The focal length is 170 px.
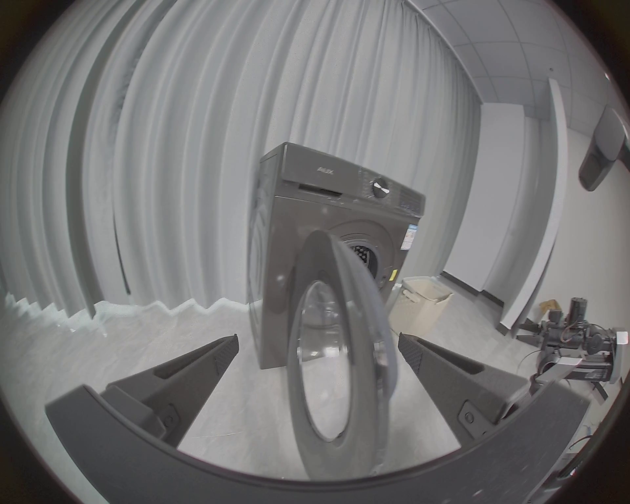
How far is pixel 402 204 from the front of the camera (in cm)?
53.7

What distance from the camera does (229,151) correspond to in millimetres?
658

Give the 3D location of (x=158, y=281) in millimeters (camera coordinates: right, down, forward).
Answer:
(-862, 164, 729)

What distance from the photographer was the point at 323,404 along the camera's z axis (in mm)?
540

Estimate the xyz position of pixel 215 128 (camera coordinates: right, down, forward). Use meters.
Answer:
(-0.441, -0.546, 0.585)

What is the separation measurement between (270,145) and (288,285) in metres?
0.654

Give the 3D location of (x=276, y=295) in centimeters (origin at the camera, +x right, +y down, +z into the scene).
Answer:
(-11.2, 13.0, 48.3)

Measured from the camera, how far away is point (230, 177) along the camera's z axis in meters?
0.707

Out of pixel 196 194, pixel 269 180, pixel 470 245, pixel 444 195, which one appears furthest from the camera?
pixel 470 245

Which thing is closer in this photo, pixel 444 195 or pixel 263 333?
pixel 263 333

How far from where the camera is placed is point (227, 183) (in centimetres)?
71.4

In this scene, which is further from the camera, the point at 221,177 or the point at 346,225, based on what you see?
the point at 221,177

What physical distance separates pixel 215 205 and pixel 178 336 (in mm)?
675

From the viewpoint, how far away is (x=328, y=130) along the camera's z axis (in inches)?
30.81

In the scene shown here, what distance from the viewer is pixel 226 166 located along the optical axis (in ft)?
2.238

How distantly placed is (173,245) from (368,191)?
92.7 cm

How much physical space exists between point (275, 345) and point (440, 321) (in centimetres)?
142.0

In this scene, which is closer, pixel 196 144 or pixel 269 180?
pixel 269 180

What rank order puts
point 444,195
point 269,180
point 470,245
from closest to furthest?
point 269,180
point 444,195
point 470,245

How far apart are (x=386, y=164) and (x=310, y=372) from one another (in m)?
1.299

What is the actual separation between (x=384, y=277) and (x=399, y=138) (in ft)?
3.307

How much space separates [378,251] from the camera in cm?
59.8

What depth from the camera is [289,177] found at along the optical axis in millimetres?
354
